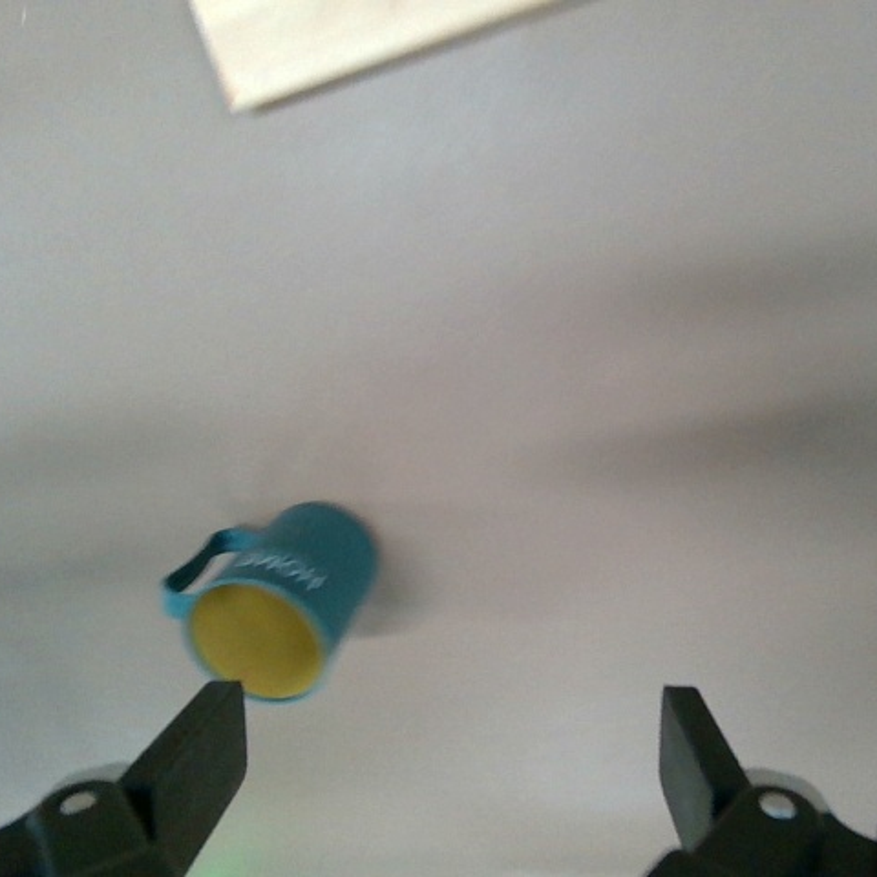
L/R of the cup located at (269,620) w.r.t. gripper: left
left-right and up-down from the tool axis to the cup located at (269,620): left: 0.114 metres / down: 0.060 metres
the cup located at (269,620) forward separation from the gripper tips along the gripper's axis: 0.207 metres
